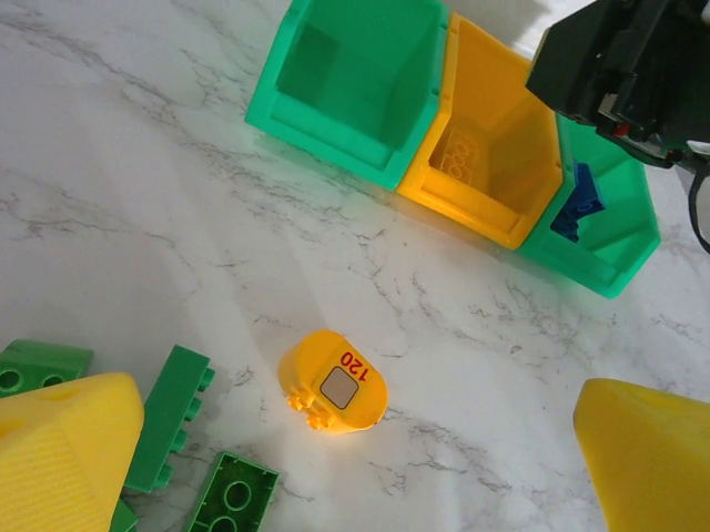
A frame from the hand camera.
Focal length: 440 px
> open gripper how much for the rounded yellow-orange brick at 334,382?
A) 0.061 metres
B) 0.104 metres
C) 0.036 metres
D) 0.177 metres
A) 0.061 metres
